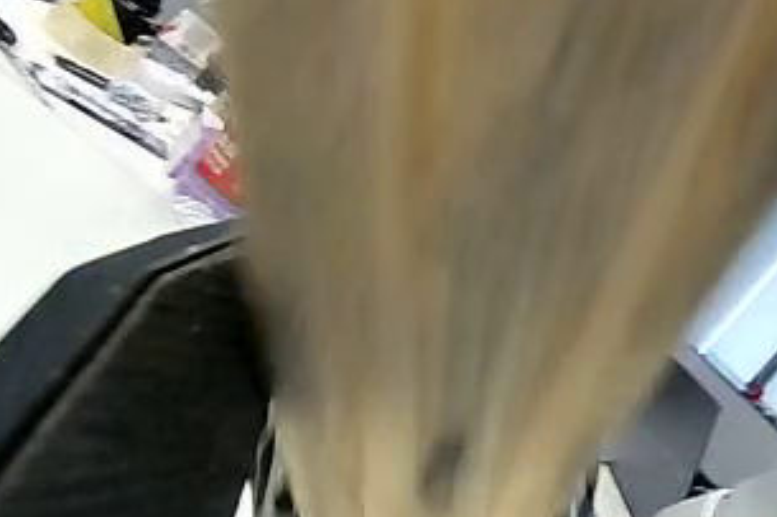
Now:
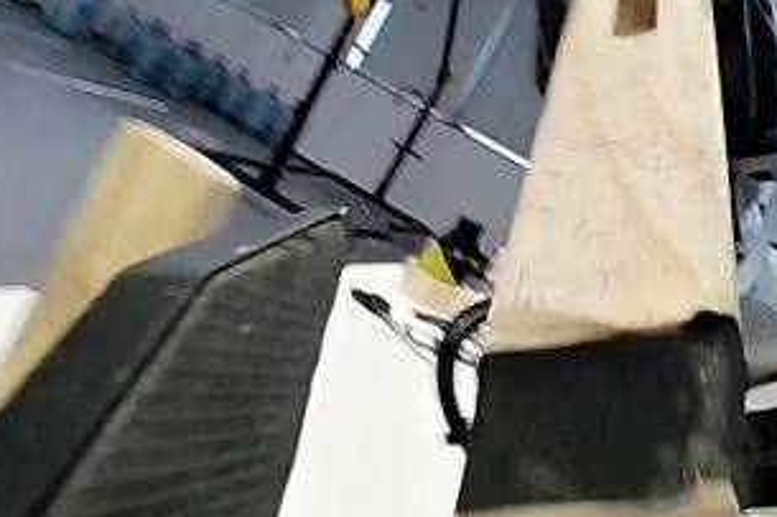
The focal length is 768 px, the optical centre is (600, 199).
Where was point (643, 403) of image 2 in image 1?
moved
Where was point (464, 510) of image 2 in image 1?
moved
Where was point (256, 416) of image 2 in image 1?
on the gripper
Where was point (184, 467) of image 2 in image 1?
on the gripper
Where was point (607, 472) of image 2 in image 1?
moved
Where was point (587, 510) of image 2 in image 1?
moved
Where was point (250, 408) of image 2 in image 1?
on the gripper
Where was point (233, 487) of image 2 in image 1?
on the gripper
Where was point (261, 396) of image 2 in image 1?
on the gripper
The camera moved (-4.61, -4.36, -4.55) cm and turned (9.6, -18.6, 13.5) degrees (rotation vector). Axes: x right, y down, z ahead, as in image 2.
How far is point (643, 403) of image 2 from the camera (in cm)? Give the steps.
In image 1: it moved, so can't triangulate
Estimated depth ~ 10.3 cm
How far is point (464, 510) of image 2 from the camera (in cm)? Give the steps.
In image 1: it moved, so can't triangulate
Estimated depth ~ 10.3 cm
